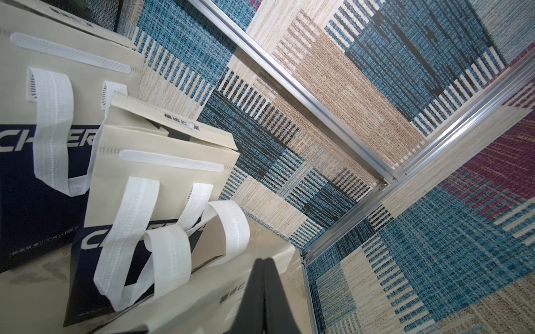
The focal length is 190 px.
What planar move lines the claw up with the white strap handle located at (53, 87), no forward motion? -> Just 0.191 metres left and 0.071 metres up.
How far to go forward till I'm level with the white strap handle located at (53, 87)? -> Roughly 0.115 metres ahead of the tips.
